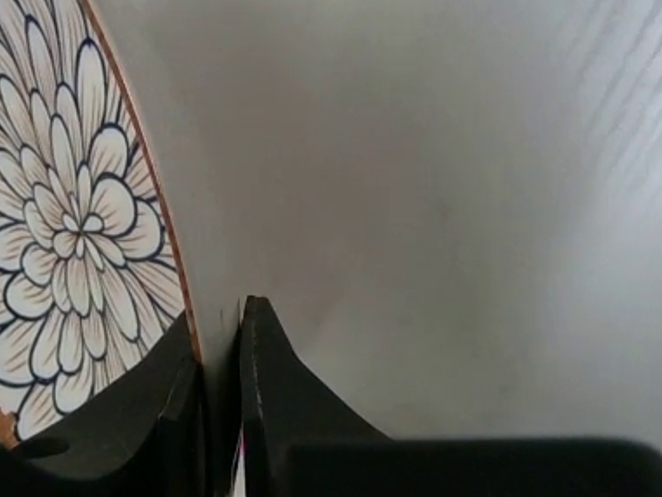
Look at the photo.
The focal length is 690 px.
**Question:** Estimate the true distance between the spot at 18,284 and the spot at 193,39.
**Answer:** 0.110 m

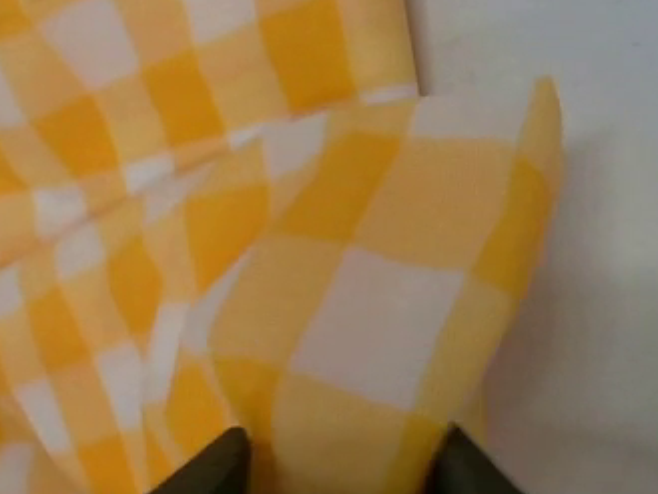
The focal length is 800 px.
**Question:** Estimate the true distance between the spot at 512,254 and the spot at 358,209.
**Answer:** 0.030 m

